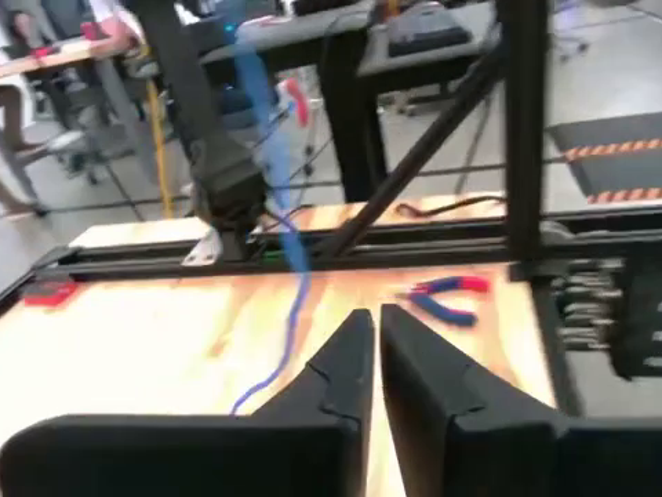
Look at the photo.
Q: In terms of distance to the camera, which is greater: the spot at pixel 305,318 or the spot at pixel 115,229? Reply in plain English.
A: My answer is the spot at pixel 115,229.
Q: Tell which is farther away: the spot at pixel 524,160 or the spot at pixel 422,258. Reply in plain English.
A: Looks like the spot at pixel 422,258.
Q: Next, the distance between the spot at pixel 322,153 and the spot at pixel 305,318. (Unit: metres) Reply in plain English.
A: roughly 2.518 m
Q: For my depth test, please say which of the spot at pixel 502,385 and the spot at pixel 581,406 is the farther object. Reply in plain English.
A: Looks like the spot at pixel 581,406.
